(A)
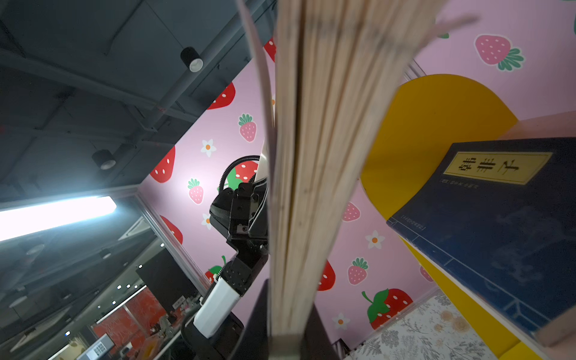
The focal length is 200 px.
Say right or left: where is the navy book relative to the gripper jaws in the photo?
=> right
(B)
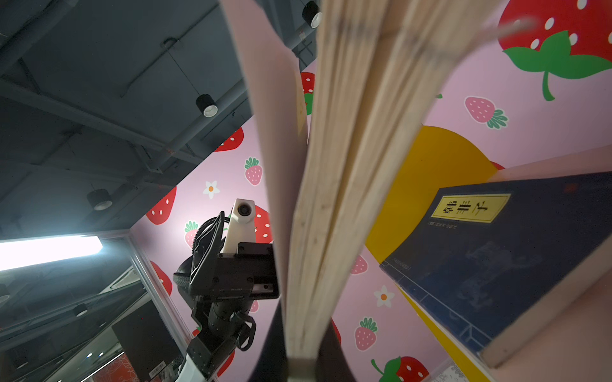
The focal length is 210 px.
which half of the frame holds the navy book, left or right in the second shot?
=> right
